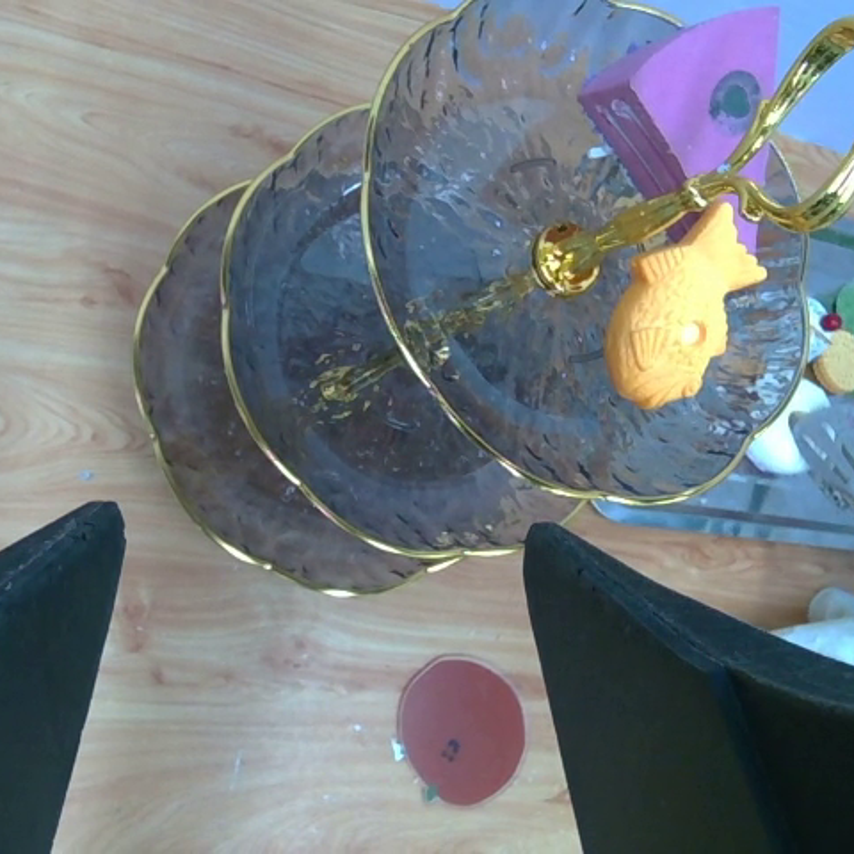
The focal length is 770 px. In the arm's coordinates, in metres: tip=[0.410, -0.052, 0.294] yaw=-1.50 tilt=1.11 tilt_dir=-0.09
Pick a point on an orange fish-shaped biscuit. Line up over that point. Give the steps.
Orange fish-shaped biscuit: pixel (664, 337)
Going straight down, the gripper lands at: (162, 569)
Error right in the picture ≈ 0.116 m
Error up in the picture ≈ 0.064 m
Picture right, in the arm's axes = (cos(yaw), sin(yaw)) = (cos(-1.50), sin(-1.50)) = (0.071, -0.997)
Picture up, in the arm's axes = (-sin(yaw), cos(yaw)) = (0.997, 0.071)
Move = error right × picture right + error up × picture up = 0.116 × (0.071, -0.997) + 0.064 × (0.997, 0.071) = (0.072, -0.111) m
New position = tip + move = (0.410, -0.052) + (0.072, -0.111) = (0.482, -0.163) m
Length of the move = √(0.072² + (-0.111)²) = 0.132 m
Lined up to begin with (within 0.02 m)? 0.132 ≥ 0.02, so no
